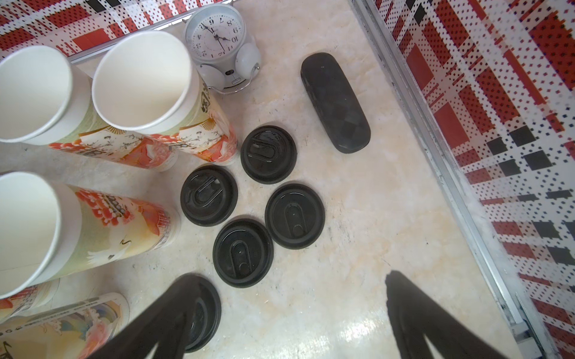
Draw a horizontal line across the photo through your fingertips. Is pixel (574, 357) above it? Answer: No.
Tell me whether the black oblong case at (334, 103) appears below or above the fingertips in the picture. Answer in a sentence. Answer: In the picture, the black oblong case at (334, 103) is above the fingertips.
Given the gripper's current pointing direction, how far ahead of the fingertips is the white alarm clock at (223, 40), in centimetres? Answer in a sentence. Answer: The axial distance from the jaws to the white alarm clock at (223, 40) is 32.2 cm.
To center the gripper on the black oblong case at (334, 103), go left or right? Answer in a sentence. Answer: In this image, the black oblong case at (334, 103) sits on the gripper's right.
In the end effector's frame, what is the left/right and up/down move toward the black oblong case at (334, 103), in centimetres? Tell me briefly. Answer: Shift 6.4 cm to the right and 4.5 cm up.
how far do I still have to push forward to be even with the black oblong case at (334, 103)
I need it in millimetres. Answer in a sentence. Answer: The black oblong case at (334, 103) lies ahead of the gripper tips, along the gripper axis, by 251 mm.
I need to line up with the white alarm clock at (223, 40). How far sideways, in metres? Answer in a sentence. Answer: Lining my fingers up with the white alarm clock at (223, 40) takes a sideways move of 0.111 m to the left.
